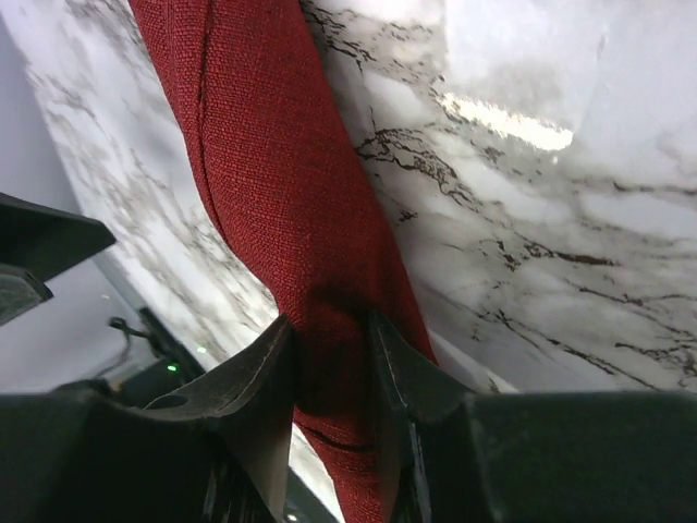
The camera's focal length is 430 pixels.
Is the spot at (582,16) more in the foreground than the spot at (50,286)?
yes
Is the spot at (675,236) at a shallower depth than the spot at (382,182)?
yes
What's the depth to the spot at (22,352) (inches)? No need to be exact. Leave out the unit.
25
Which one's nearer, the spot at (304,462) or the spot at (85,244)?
spot at (85,244)
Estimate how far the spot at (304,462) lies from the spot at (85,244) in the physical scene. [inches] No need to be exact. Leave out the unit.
9
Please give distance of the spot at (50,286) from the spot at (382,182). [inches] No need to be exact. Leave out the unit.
26
